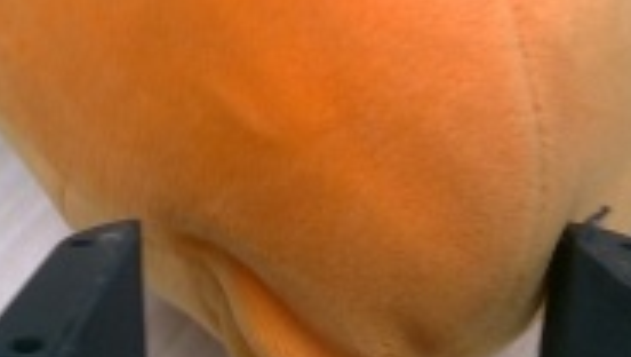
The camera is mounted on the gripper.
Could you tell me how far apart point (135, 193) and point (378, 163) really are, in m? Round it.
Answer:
0.03 m.
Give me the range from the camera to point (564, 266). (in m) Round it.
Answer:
0.09 m.
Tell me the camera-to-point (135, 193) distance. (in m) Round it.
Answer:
0.09 m.
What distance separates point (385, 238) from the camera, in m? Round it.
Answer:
0.08 m.
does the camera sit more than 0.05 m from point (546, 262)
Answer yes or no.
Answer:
Yes.
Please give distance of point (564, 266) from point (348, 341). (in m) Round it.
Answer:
0.03 m.
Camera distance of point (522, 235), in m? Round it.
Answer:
0.09 m.
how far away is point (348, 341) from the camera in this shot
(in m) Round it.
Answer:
0.09 m.
